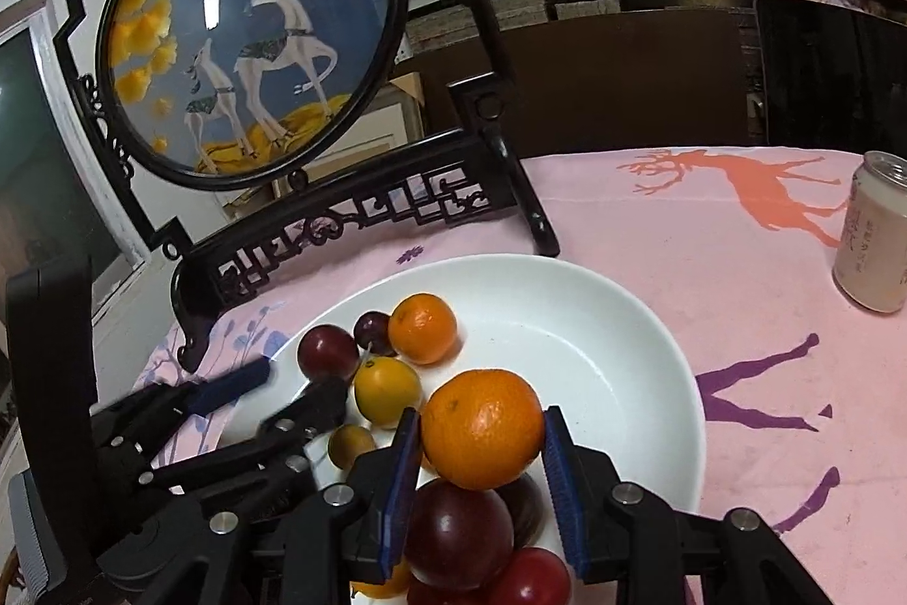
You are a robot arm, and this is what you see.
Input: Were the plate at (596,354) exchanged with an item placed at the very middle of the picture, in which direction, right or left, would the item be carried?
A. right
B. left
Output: A. right
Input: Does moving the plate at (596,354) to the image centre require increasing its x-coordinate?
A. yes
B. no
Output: B. no
